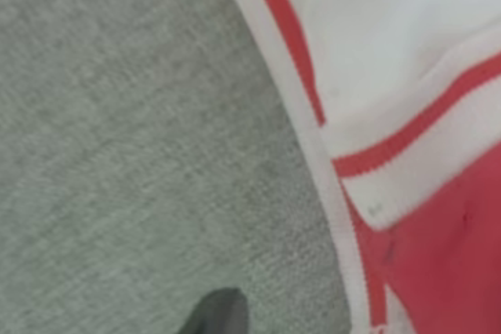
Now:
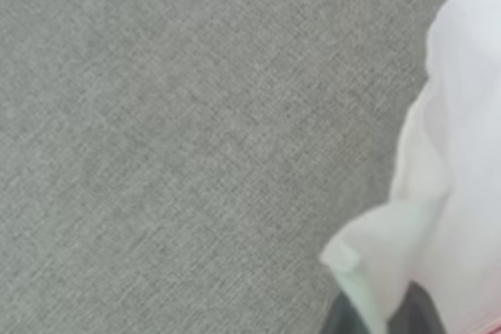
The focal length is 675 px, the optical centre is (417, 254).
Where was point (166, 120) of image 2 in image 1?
out of view
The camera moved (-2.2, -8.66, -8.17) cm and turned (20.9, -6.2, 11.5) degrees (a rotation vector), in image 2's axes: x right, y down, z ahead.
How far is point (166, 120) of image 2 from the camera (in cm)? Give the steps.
In image 1: out of view, so can't triangulate
Depth ≈ 23.8 cm
